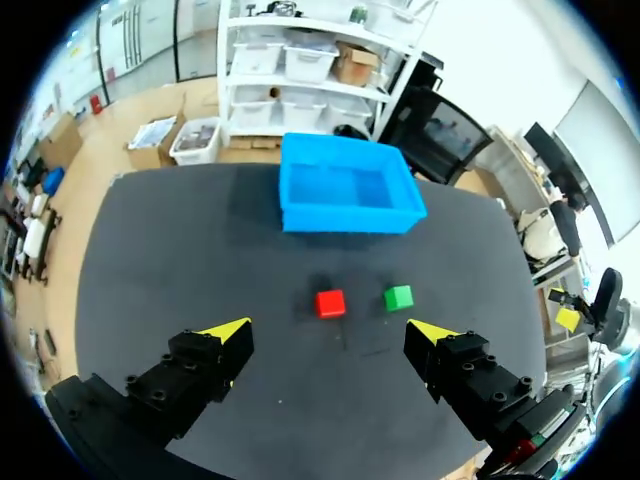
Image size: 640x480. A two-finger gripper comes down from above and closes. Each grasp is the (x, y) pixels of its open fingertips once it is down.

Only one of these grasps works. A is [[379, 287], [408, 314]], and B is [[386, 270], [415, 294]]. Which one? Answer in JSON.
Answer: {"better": "A", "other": "slips"}

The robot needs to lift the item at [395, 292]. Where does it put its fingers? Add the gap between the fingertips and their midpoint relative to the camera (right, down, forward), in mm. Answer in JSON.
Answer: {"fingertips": [[394, 321], [397, 279]], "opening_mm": 69, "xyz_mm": [102, 84, 303]}

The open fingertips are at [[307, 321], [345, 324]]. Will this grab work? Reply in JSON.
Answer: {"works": false, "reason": "slips"}

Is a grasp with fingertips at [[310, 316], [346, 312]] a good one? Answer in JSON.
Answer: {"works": true}

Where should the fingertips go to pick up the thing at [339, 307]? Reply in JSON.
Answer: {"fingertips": [[308, 306], [346, 304]]}

